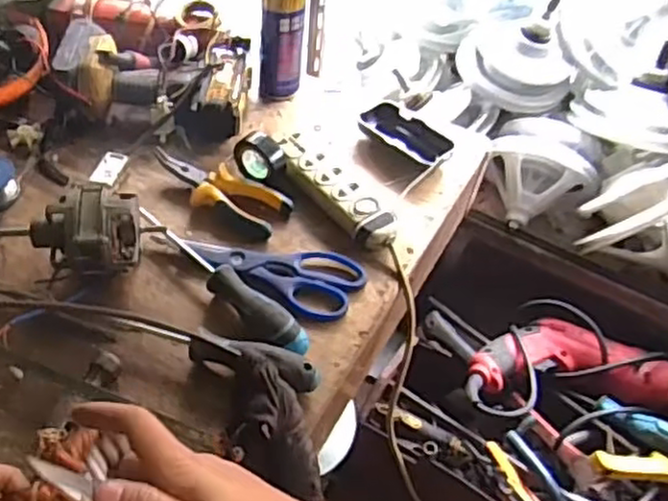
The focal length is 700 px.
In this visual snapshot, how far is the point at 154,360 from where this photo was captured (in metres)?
0.595

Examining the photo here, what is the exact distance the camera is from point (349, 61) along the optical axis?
1.036 m

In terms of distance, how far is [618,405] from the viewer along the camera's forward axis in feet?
2.676

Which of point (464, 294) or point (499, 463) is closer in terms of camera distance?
point (499, 463)

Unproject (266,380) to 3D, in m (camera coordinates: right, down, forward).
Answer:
(-0.056, 0.104, 0.547)

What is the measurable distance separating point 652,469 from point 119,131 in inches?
26.55

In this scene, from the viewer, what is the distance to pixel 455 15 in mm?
1003

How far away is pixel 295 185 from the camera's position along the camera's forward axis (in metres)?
0.728

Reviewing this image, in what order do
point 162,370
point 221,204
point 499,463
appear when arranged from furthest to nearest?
point 499,463 → point 221,204 → point 162,370

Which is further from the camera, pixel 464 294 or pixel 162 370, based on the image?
pixel 464 294

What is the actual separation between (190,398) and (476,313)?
44.7 cm

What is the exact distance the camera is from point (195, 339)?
57.7cm

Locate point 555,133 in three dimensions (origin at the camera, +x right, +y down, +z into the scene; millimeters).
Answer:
(260, -139, 908)

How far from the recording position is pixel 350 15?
1100 mm

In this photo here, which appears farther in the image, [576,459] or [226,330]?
[576,459]

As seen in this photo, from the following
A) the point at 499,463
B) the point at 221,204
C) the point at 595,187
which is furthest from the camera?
the point at 595,187

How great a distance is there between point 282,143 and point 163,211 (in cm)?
14.7

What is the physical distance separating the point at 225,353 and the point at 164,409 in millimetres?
71

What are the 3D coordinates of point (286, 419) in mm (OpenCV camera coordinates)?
(-39, 133, 539)

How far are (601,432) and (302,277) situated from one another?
0.386 metres

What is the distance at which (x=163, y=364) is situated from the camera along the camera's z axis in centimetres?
59.5

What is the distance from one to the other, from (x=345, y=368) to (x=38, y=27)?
0.557 metres

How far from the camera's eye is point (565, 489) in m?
0.788
